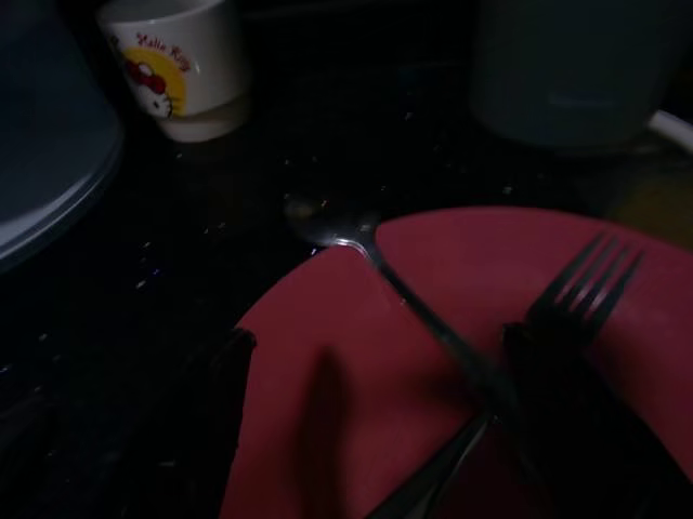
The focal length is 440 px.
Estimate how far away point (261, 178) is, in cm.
25.9
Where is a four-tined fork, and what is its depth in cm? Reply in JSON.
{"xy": [556, 317], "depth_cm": 16.5}
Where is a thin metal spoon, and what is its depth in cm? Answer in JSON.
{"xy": [358, 245], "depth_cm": 19.2}
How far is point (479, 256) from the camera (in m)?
0.182
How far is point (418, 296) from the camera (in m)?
0.176
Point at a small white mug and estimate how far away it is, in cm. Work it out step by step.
Location: (179, 64)
Endpoints: (123, 71), (249, 71)
Span in the image = 249 - 123 = 126 px
Actual span ≈ 7.5 cm
Distance = focal length * actual span / span in the image = 440 * 7.5 / 126 = 26.2 cm
